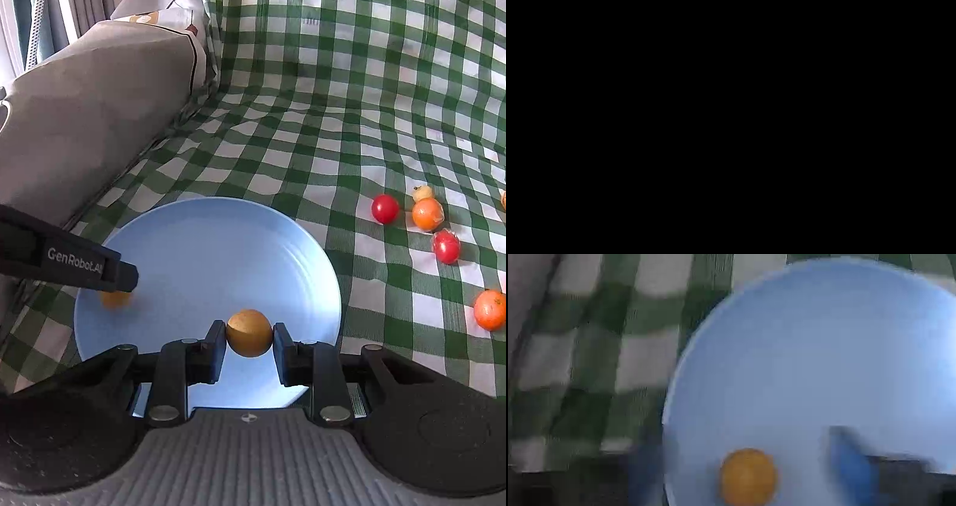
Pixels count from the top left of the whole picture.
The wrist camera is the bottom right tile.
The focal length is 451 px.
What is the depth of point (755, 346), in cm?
21.1
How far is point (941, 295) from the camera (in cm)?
23.0
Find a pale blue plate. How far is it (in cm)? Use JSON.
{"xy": [854, 346], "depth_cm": 22.6}
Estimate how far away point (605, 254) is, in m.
0.235
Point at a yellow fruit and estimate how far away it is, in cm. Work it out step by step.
Location: (749, 479)
Endpoints: (718, 478), (777, 481)
Size in the image = √((777 − 718)² + (481 − 478)²) = 59 px
Physical size ≈ 2.4 cm
Depth = focal length × physical size / size in the image = 451 × 2.4 / 59 = 18.3 cm
